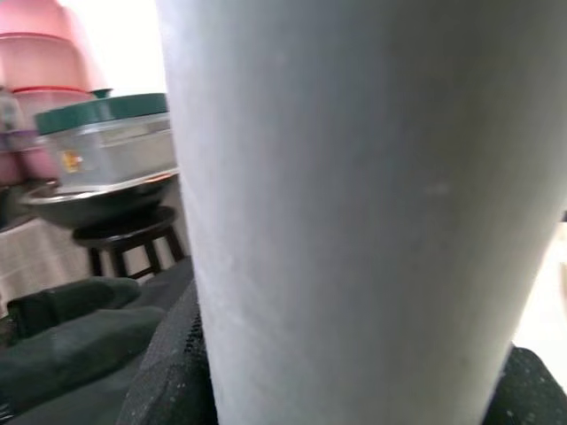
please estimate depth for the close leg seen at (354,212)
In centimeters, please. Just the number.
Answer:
5.0
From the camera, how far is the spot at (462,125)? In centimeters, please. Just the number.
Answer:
4.6
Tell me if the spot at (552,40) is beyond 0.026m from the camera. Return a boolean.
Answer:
true
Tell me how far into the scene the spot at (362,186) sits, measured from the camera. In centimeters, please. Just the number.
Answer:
4.8
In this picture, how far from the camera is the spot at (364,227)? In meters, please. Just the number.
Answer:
0.050
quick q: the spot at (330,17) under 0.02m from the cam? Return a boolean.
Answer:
false
